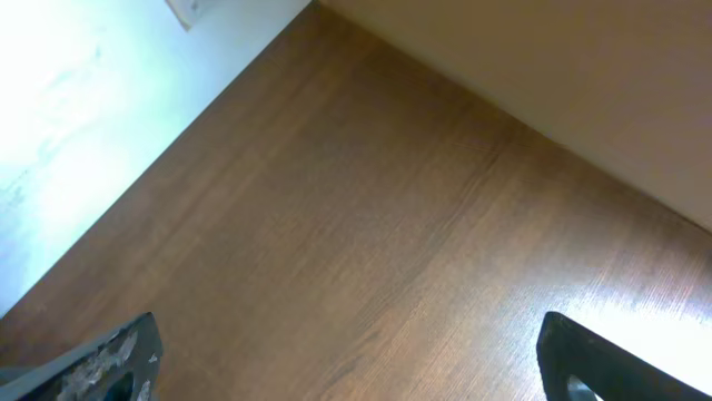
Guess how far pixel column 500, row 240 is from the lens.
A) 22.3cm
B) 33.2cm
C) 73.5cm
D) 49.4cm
D)
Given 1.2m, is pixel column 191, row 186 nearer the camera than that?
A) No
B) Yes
B)
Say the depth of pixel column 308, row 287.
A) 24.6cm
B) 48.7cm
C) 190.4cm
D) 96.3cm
B)
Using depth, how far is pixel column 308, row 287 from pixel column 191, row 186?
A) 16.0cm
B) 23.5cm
B)
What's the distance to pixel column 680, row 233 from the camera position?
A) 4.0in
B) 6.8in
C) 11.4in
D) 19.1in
D)
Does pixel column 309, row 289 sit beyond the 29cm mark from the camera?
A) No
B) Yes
B)
